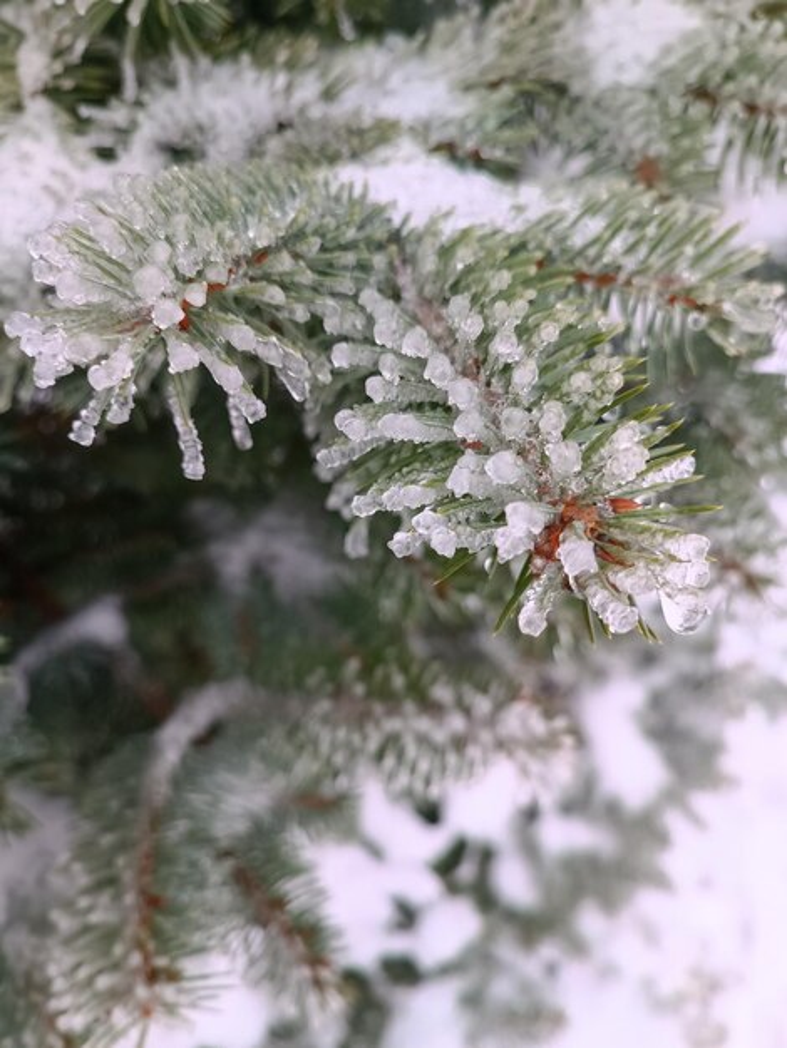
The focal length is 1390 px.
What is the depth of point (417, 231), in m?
0.311
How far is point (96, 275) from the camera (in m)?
0.253
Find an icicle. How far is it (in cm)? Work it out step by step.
Location: (186, 436)
Opposite edges: (173, 389), (198, 479)
Size in the image = sqrt((198 - 173)^2 + (479 - 389)^2) = 93 px
True size: about 1.8 cm
Distance = focal length * true size / size in the image = 1390 * 1.8 / 93 = 26.9 cm
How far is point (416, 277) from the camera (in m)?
0.301
